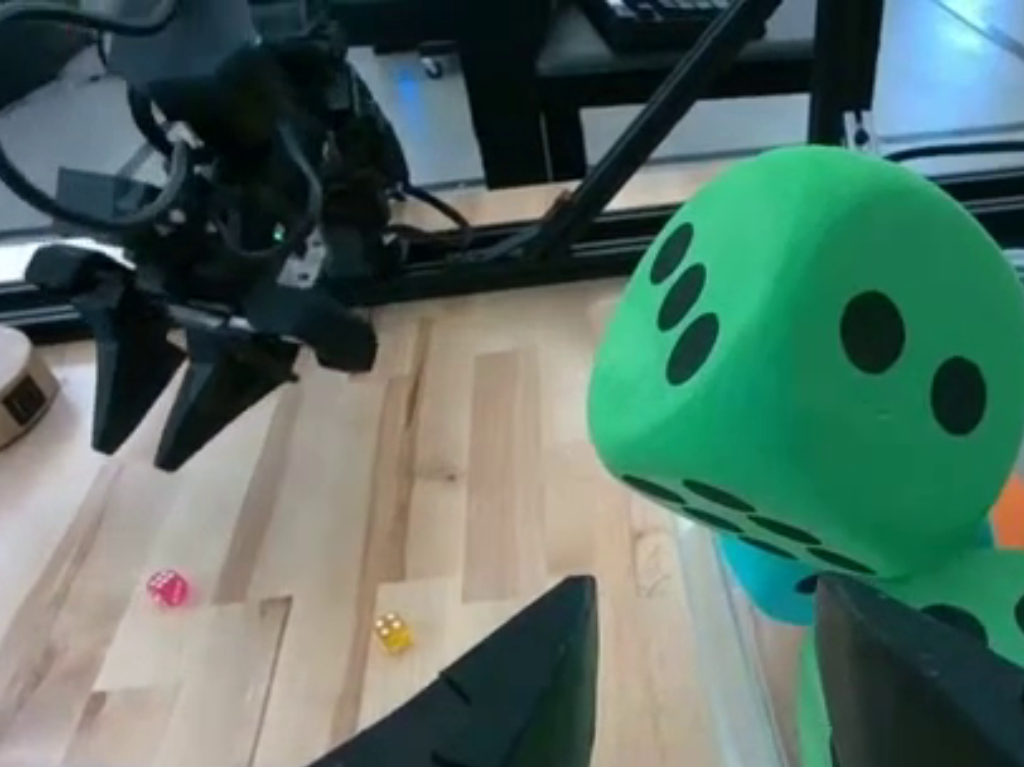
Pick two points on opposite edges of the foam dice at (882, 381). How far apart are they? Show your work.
Actual size ≈ 10.2 cm
Edges: (633, 274), (1020, 440)
Apparent size = sqrt((1020 - 633)^2 + (440 - 274)^2) = 421 px
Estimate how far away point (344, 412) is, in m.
0.529
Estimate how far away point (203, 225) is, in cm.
38.7
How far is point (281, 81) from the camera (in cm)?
39.3
